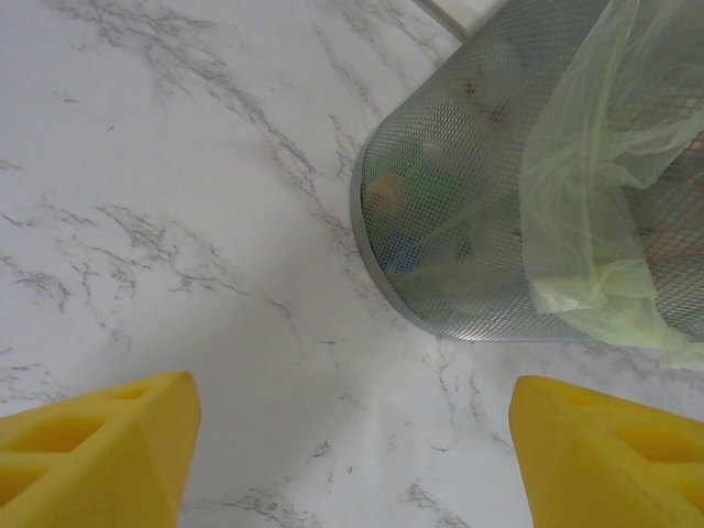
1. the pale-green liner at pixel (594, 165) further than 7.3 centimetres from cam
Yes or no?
yes
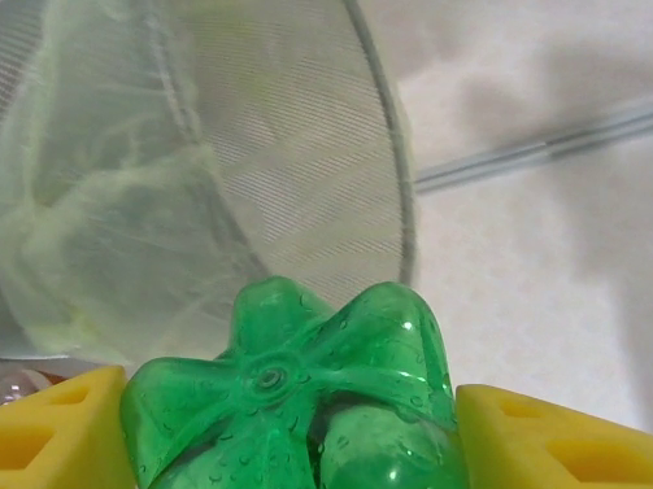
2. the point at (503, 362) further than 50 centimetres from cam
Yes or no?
yes
